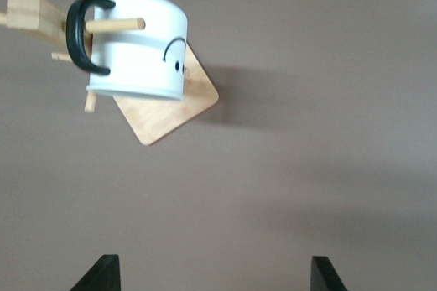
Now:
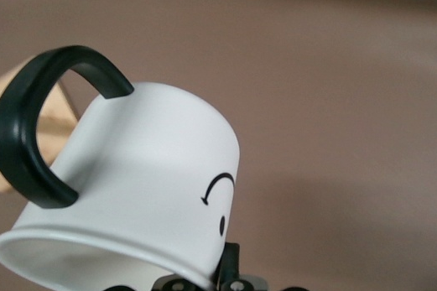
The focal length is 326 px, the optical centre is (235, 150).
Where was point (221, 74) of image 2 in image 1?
[334, 38]
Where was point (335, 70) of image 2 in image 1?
[434, 35]
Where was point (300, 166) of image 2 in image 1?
[401, 119]
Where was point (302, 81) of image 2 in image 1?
[405, 46]
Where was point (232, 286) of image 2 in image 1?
on the gripper
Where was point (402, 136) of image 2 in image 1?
out of view
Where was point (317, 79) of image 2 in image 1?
[418, 44]
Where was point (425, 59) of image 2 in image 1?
out of view
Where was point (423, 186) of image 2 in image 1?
out of view
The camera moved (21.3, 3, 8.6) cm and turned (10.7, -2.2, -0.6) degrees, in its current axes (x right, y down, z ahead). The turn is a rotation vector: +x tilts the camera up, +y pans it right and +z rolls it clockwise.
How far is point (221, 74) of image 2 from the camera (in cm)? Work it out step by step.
In image 1: (334, 38)
Lens distortion: small
Without the rotation = (334, 38) rotated by (-10.7, 2.2, 0.6) degrees = (344, 103)
Disparity in x = 344 − 221 = 123 px
Pixels from centre = 344 − 235 = 109 px
Depth = (focal length × move right − pixels from centre × move ahead) / disparity = (326 × 21.3 − 109 × 8.6) / 123 = (6943.8 − 937.4) / 123 = 6006.4 / 123 = 48.8 cm
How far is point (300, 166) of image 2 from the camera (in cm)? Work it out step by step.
In image 1: (401, 119)
Lens distortion: small
Without the rotation = (401, 119) rotated by (-10.7, 2.2, 0.6) degrees = (417, 182)
Disparity in x = 417 − 300 = 117 px
Pixels from centre = 417 − 235 = 182 px
Depth = (focal length × move right − pixels from centre × move ahead) / disparity = (326 × 21.3 − 182 × 8.6) / 117 = (6943.8 − 1565.2) / 117 = 5378.6 / 117 = 46.0 cm
